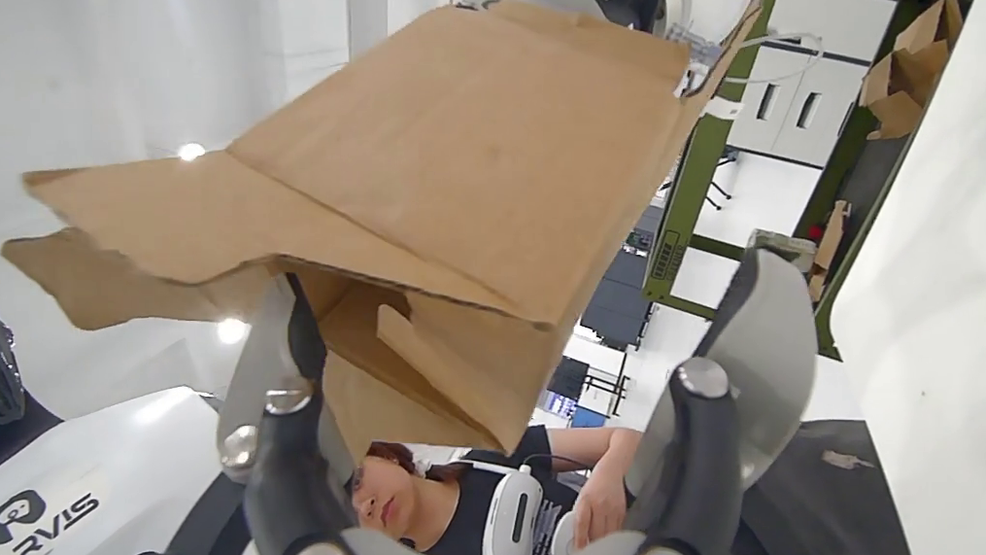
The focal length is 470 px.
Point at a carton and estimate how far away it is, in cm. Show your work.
Pixel: (901, 82)
Edges: (874, 139), (937, 1)
Apparent size = √((937 − 874)² + (139 − 1)²) = 152 px
Real size ≈ 23.7 cm
Depth = focal length × real size / apparent size = 470 × 23.7 / 152 = 73.3 cm
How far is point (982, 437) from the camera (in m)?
0.244
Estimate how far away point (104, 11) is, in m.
2.775
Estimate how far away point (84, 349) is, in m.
3.260
